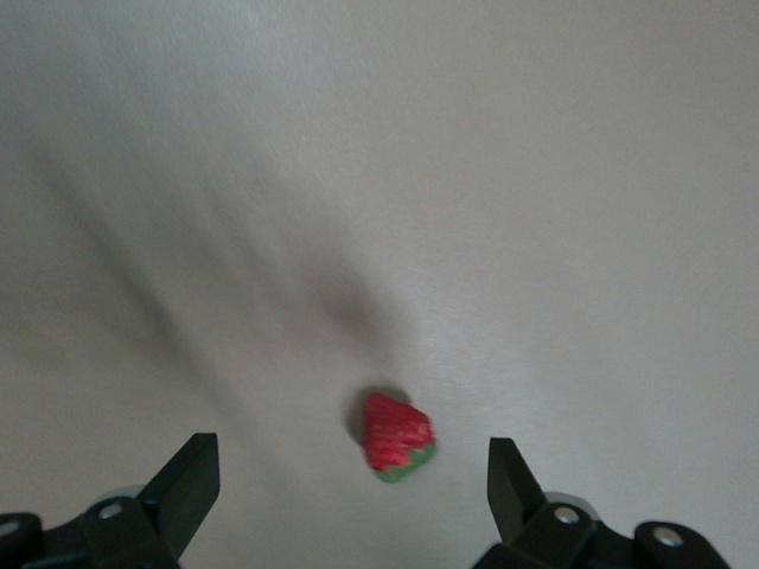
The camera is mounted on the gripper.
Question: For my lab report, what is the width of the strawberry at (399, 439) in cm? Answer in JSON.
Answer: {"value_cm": 2.9}

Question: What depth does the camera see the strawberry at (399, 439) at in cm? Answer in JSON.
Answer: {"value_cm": 18.4}

